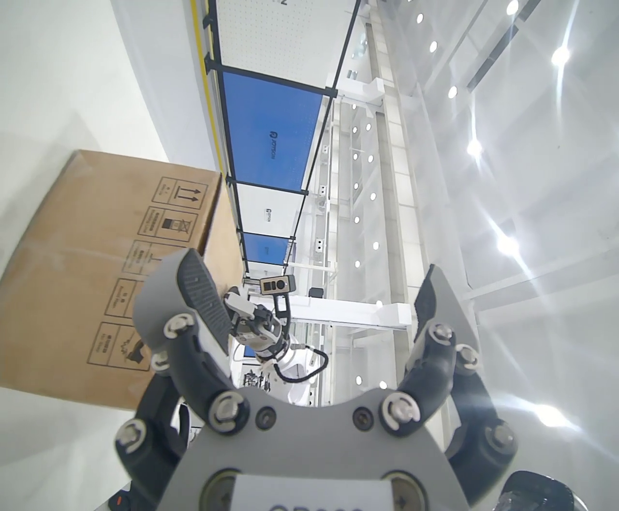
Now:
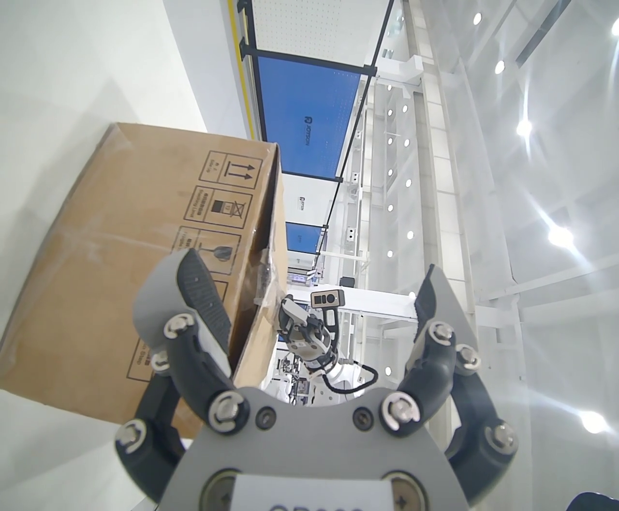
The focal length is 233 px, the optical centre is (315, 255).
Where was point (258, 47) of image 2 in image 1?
[223, 63]
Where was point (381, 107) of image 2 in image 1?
[346, 124]
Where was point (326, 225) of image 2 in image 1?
[293, 237]
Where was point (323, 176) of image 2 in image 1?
[289, 189]
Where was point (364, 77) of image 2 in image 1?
[326, 98]
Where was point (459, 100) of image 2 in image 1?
[417, 121]
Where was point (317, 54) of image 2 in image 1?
[282, 74]
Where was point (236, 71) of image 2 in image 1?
[201, 86]
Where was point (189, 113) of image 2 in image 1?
[147, 138]
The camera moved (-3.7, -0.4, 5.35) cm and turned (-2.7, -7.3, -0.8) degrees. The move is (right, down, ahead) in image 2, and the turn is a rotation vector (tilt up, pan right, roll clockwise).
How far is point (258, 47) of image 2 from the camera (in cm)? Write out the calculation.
Match in image 1: (223, 63)
Lens distortion: too large to triangulate
Depth ≈ 188.1 cm
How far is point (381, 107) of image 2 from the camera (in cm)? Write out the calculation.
Match in image 1: (346, 124)
Lens distortion: small
With the camera's turn undone = (346, 124) rotated by (2.7, 7.3, 0.8) degrees = (380, 106)
Parallax in x = 380 − 381 = -1 px, too small to triangulate
Depth ≈ 800.3 cm
